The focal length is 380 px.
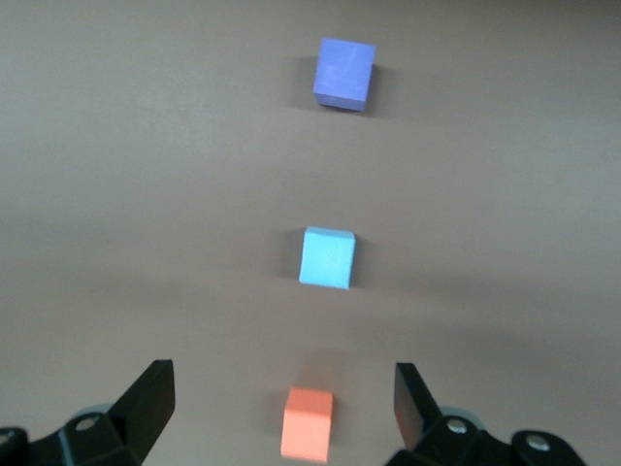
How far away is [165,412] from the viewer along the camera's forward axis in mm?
141

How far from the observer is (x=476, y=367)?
1.672 feet

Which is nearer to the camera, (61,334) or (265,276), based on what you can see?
(265,276)

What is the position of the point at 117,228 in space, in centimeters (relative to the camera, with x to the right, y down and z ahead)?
(-27.3, -0.8, 52.2)

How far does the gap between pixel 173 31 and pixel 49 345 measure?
484mm

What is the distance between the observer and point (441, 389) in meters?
0.518

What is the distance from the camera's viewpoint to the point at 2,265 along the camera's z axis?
54.3 centimetres

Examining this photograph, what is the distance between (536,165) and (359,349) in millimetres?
332

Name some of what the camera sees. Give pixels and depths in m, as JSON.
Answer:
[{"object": "purple block", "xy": [344, 74], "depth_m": 0.416}]

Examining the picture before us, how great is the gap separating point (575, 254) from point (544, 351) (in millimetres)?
136

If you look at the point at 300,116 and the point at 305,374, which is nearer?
the point at 300,116

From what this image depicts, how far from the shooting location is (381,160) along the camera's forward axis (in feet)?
1.582

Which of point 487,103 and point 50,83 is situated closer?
point 487,103

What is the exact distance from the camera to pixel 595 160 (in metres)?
0.461

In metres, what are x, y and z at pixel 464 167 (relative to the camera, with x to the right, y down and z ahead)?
(0.192, -0.085, 0.475)

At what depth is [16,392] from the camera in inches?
22.46

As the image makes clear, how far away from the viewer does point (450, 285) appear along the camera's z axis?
49.7 centimetres

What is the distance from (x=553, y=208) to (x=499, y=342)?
0.189 m
